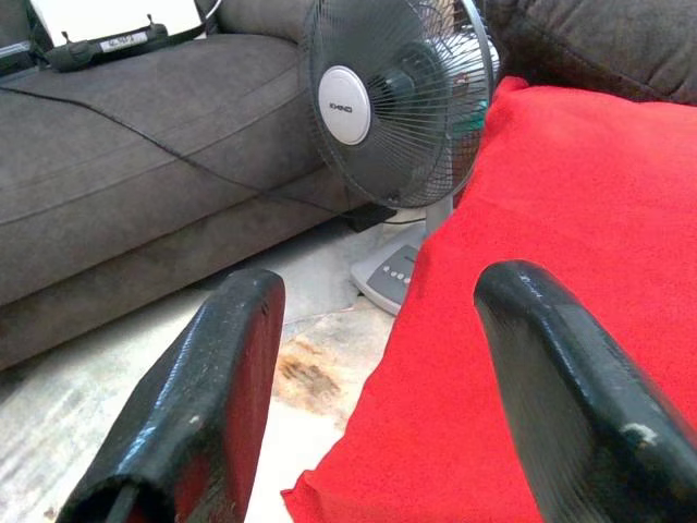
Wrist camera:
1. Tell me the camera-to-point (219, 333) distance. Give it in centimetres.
Approx. 6.9 cm
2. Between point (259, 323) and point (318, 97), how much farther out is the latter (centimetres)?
Approx. 52.4 cm
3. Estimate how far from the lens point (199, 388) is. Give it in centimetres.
Approx. 6.0 cm
